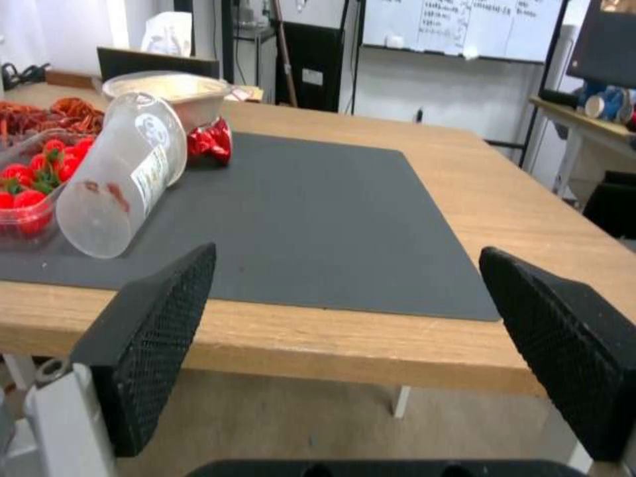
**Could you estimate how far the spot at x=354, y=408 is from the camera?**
Maybe 109.5 cm.

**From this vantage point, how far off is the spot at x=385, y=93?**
Roughly 279.5 cm from the viewpoint.

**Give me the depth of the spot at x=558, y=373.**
8.6 cm, roughly.

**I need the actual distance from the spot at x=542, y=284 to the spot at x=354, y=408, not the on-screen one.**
Around 109.1 cm.

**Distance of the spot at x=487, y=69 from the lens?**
I'd say 274.5 cm.

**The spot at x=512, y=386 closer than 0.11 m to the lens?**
No

